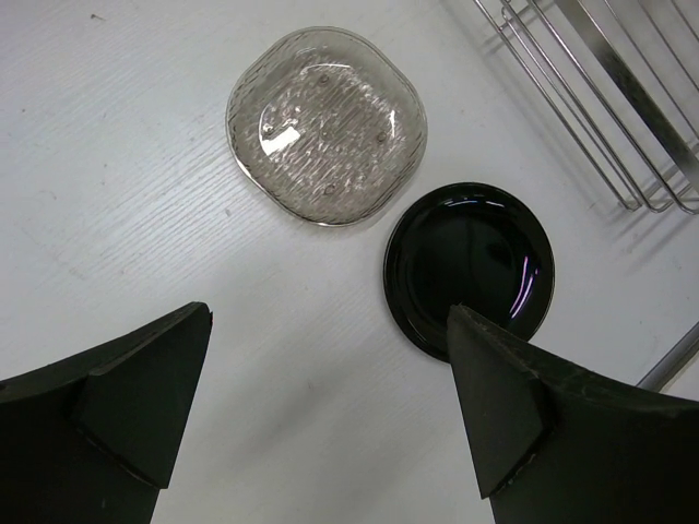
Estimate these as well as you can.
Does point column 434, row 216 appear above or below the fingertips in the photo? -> above
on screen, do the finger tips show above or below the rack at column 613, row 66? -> below
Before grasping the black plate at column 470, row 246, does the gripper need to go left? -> no
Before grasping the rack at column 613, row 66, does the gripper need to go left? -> no
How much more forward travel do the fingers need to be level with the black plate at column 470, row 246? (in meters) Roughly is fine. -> 0.16 meters
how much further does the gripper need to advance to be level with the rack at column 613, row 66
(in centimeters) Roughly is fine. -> 19 centimeters
